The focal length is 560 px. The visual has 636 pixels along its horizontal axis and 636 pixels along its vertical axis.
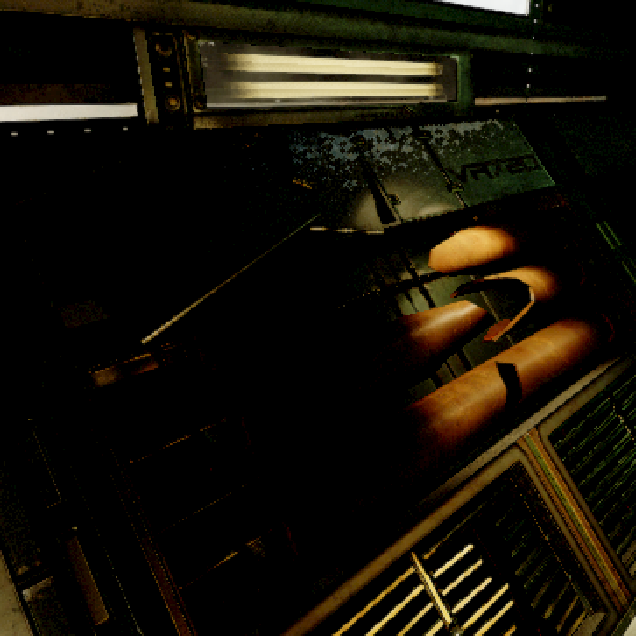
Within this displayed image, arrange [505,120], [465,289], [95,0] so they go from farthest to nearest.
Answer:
[505,120] → [465,289] → [95,0]

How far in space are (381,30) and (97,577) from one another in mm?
2676

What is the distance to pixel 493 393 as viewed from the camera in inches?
99.8

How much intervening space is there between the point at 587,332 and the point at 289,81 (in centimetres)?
213

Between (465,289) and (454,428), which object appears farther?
(465,289)

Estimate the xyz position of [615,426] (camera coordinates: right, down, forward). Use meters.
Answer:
(1.71, 0.62, 3.02)

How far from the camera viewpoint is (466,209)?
306cm

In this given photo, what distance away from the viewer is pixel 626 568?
2.41m

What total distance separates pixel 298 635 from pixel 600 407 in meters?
1.94

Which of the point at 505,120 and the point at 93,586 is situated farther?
the point at 505,120

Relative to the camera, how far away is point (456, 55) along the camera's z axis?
317cm

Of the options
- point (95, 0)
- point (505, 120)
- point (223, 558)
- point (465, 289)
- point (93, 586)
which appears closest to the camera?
point (93, 586)

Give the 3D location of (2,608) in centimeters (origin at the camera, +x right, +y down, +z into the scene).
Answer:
(-69, 65, 145)

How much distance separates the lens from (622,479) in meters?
2.67

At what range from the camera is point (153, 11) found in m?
2.19

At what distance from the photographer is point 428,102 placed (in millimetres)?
3119

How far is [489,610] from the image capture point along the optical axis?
2213 mm

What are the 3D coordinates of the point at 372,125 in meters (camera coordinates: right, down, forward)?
(0.31, -1.05, 2.98)

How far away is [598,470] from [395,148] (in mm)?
1965

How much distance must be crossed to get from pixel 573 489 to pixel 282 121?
216 cm

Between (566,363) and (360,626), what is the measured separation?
1.70 m

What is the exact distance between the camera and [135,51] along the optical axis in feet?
7.07
